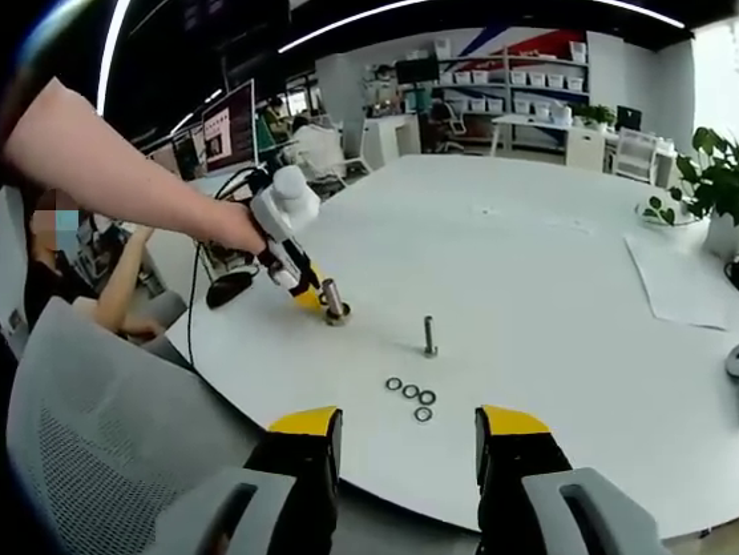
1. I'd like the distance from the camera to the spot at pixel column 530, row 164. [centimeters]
It's 88.2 centimeters away.
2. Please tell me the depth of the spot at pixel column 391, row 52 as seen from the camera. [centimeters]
Depth: 467.4 centimeters.
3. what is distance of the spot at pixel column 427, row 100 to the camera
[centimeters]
Somewhere near 367.1 centimeters.
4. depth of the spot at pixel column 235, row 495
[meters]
It's about 0.049 meters away.
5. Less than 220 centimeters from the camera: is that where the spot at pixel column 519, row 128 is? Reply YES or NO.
NO
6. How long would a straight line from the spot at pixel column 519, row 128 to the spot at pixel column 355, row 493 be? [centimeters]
Approximately 554.6 centimeters.
